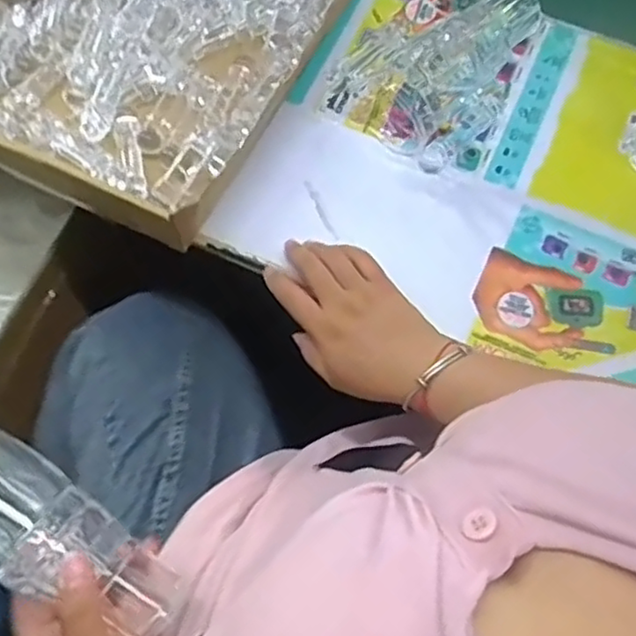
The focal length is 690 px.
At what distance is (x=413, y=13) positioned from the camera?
2.064 ft

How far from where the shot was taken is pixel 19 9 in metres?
0.607

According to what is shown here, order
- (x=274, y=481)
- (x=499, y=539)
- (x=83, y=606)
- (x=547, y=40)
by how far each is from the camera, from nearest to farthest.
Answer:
(x=499, y=539) < (x=83, y=606) < (x=274, y=481) < (x=547, y=40)

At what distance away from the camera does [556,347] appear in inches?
20.50

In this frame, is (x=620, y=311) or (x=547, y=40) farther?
(x=547, y=40)

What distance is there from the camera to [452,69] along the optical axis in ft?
1.808

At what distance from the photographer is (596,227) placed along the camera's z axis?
1.822ft

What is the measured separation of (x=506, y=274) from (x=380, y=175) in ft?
0.441

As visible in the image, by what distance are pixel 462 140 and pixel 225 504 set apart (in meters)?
0.352

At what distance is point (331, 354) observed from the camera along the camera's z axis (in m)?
0.514

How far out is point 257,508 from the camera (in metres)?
0.526

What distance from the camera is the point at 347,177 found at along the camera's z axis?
0.573 metres

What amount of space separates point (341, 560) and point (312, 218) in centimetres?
33.0

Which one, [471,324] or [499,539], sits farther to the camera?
[471,324]

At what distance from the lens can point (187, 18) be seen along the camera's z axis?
0.615 m

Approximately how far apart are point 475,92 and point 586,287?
0.184m

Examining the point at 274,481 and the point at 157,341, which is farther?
the point at 157,341

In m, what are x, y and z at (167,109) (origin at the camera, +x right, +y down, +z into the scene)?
(-0.128, -0.179, 0.597)

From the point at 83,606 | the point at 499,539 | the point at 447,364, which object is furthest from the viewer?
the point at 447,364

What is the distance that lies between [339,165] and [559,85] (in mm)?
212

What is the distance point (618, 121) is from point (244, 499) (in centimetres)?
43.5

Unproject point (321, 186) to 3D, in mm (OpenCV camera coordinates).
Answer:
(4, -110, 575)

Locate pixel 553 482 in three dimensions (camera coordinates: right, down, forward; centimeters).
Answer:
(9.7, 6.7, 28.0)
